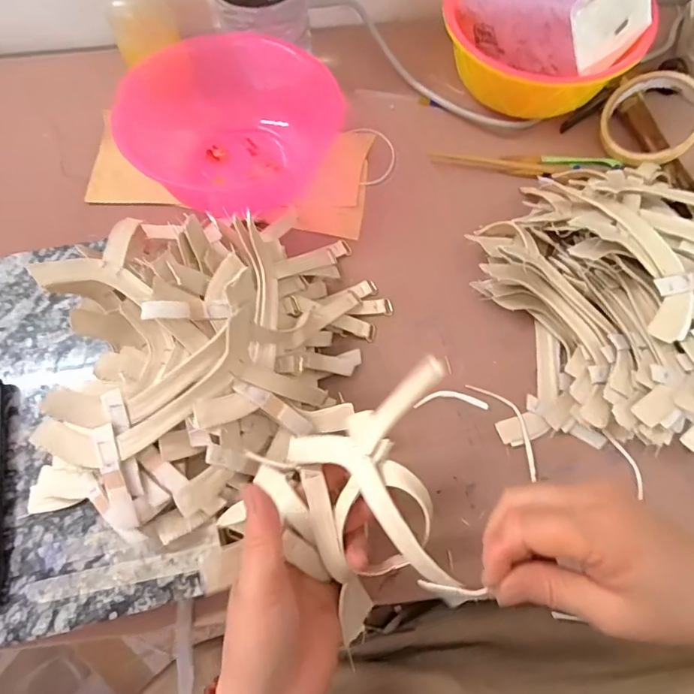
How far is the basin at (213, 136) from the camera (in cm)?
46.7
